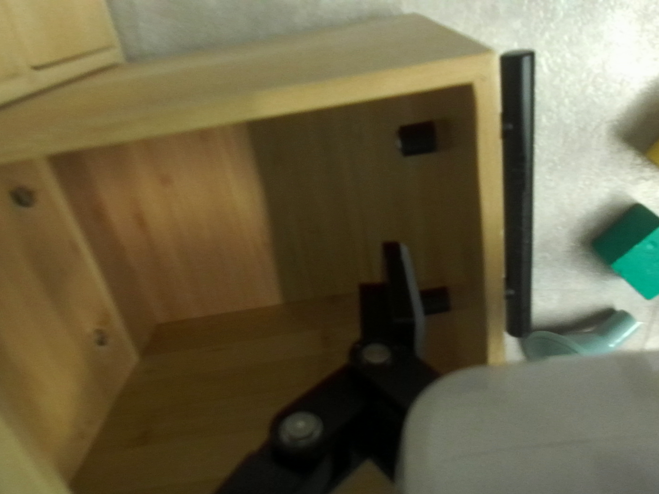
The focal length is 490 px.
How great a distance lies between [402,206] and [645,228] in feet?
0.451

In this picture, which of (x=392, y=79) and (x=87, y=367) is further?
(x=87, y=367)

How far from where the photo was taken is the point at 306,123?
255 mm

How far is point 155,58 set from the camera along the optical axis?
24.1cm

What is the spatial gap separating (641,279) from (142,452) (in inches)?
10.87

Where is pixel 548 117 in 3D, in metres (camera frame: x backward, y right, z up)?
(-0.258, 0.118, 0.070)

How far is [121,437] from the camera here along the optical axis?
0.233 m

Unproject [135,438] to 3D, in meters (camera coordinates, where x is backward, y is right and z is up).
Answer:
(-0.231, -0.088, -0.087)

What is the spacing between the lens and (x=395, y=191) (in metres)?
0.265

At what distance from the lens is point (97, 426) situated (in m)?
0.239

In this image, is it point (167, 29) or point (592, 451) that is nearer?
point (592, 451)

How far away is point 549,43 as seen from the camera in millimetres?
241

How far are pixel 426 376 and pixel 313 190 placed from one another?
7.17 inches

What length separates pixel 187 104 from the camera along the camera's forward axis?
118 mm

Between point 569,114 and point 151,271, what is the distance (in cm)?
25.0

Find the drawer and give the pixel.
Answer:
(488, 228)

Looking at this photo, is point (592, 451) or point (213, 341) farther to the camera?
point (213, 341)

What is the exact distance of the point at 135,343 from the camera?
0.931 ft
